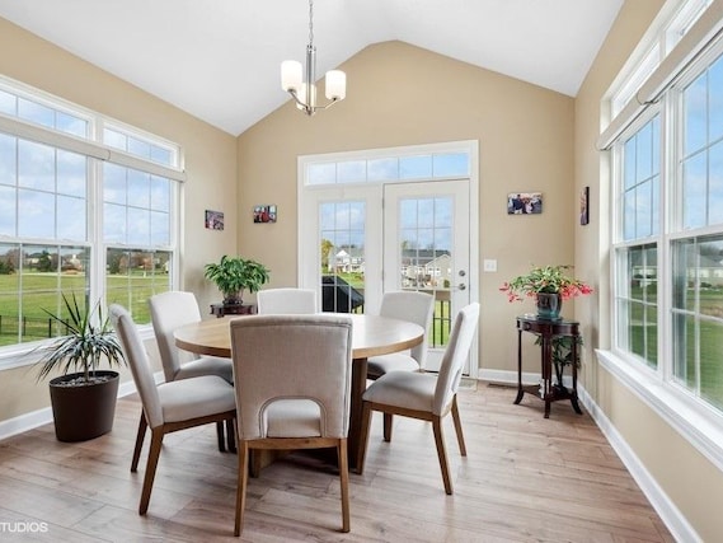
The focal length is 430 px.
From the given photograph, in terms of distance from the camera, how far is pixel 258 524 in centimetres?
181

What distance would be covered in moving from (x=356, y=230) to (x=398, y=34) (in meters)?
1.93

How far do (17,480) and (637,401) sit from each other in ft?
10.6

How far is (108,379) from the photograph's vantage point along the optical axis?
9.20 ft

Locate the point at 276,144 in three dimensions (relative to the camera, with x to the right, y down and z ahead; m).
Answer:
(-0.95, -1.42, 4.77)

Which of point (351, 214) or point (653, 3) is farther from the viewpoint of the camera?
point (351, 214)

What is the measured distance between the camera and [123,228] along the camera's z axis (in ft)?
11.9

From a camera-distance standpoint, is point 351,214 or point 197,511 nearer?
point 197,511

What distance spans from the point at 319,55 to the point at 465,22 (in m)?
1.46

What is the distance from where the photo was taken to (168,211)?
4.12 metres

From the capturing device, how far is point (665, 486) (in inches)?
76.7

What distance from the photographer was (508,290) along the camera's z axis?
3.90m

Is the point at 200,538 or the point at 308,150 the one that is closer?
the point at 200,538

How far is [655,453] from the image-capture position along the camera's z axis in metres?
2.07

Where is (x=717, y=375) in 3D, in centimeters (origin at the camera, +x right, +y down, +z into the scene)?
(141, 41, 176)

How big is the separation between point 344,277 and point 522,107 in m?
2.35

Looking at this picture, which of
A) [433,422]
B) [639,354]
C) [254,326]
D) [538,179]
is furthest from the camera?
[538,179]

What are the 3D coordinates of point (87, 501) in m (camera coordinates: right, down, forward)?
(-1.28, 1.07, 1.96)

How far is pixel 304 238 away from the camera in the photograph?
470cm

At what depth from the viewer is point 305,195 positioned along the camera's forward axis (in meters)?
4.68

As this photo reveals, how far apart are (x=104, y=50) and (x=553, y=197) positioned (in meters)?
3.84

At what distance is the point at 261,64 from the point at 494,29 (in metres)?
2.05

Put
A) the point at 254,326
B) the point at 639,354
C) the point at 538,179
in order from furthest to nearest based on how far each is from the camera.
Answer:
the point at 538,179
the point at 639,354
the point at 254,326
